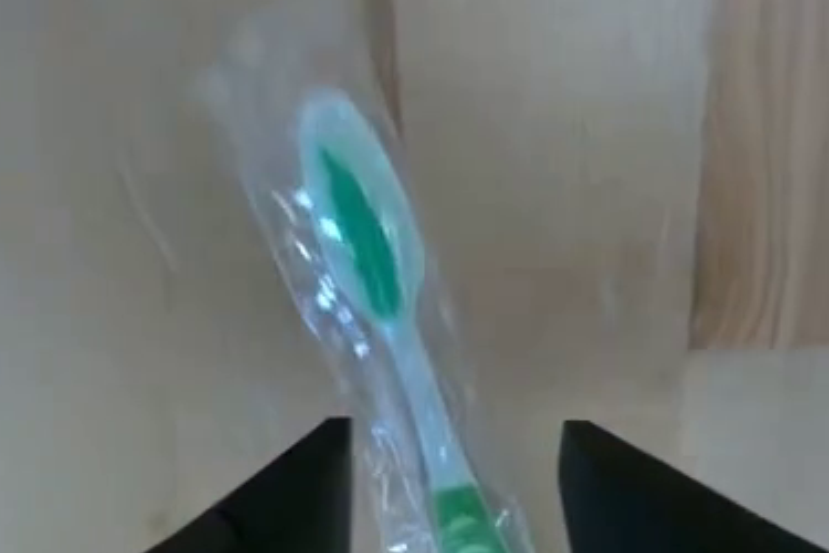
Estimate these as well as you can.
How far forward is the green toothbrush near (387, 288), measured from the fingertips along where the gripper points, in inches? 0.4
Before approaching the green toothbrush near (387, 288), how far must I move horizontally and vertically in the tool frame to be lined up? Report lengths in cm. left 1.1 and up 2.2
